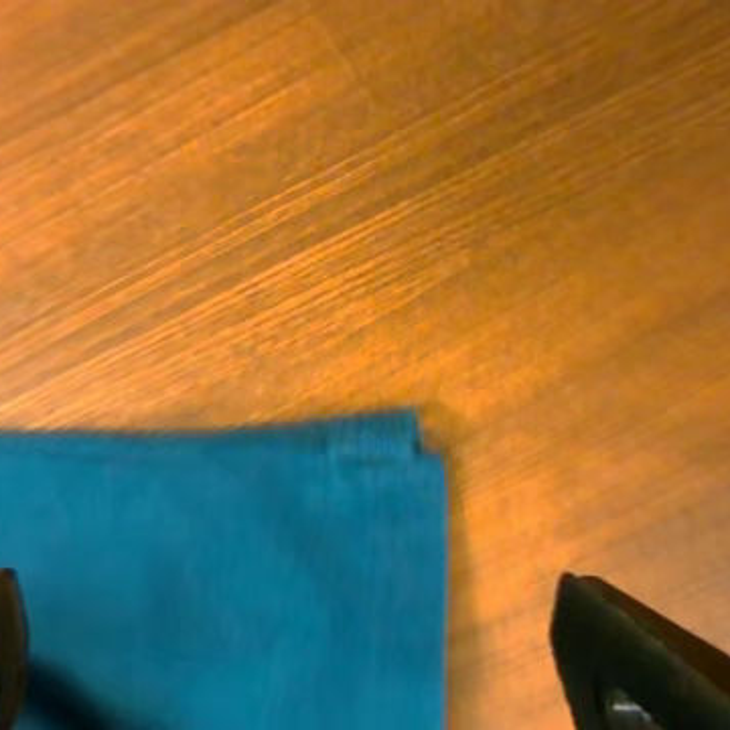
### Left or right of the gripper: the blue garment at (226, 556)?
left

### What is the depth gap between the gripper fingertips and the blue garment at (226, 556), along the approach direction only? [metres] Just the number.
0.104

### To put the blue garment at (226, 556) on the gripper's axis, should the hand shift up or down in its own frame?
down

